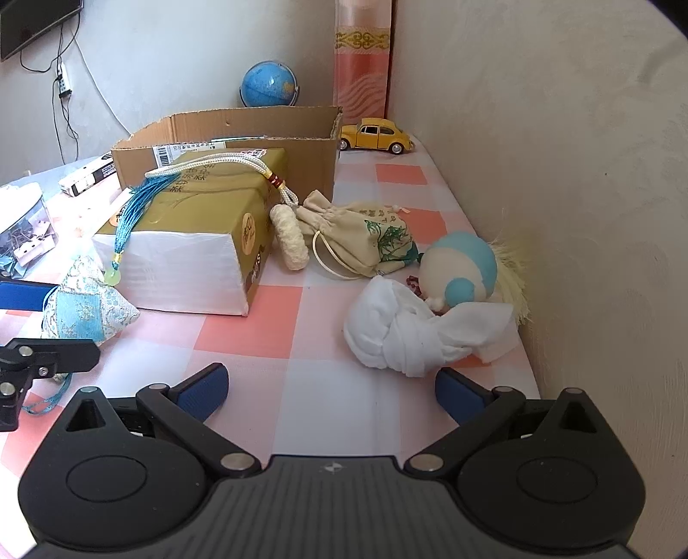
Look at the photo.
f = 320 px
The camera sees the point at (84, 139) at a depth of 1107 millimetres.
Out of the point at (266, 169) and the point at (125, 72), the one further from the camera is the point at (125, 72).
The camera sees the point at (178, 211) at a depth of 157 millimetres.
From the look of it, the point at (252, 391) is 148 millimetres from the camera.
